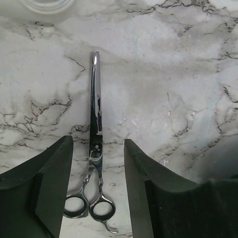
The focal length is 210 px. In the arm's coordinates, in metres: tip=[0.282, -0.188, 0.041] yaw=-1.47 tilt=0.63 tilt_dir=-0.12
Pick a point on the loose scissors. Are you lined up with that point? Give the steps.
Loose scissors: pixel (95, 121)
Going straight down, the gripper lands at: (93, 134)
Error right in the image ≈ 0.002 m
Error up in the image ≈ 0.011 m
Image right, in the arm's axes = (cos(yaw), sin(yaw)) = (cos(-1.47), sin(-1.47)) = (0.101, -0.995)
Image up, in the arm's axes = (-sin(yaw), cos(yaw)) = (0.995, 0.101)
Move = error right × image right + error up × image up = 0.002 × (0.101, -0.995) + 0.011 × (0.995, 0.101) = (0.011, -0.001) m
Target = tip + move = (0.282, -0.188) + (0.011, -0.001) = (0.293, -0.189) m
Length of the move = √(0.011² + (-0.001)²) = 0.011 m
Lined up (within 0.02 m)? 0.011 < 0.02, so yes
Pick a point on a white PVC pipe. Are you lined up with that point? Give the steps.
White PVC pipe: pixel (45, 0)
Going straight down, the gripper lands at: (93, 134)
Error right in the image ≈ -0.031 m
Error up in the image ≈ 0.097 m
Image right, in the arm's axes = (cos(yaw), sin(yaw)) = (cos(-1.47), sin(-1.47)) = (0.101, -0.995)
Image up, in the arm's axes = (-sin(yaw), cos(yaw)) = (0.995, 0.101)
Move = error right × image right + error up × image up = -0.031 × (0.101, -0.995) + 0.097 × (0.995, 0.101) = (0.093, 0.041) m
Target = tip + move = (0.282, -0.188) + (0.093, 0.041) = (0.375, -0.147) m
Length of the move = √(0.093² + 0.041²) = 0.102 m
Lined up (within 0.02 m)? 0.102 ≥ 0.02, so no
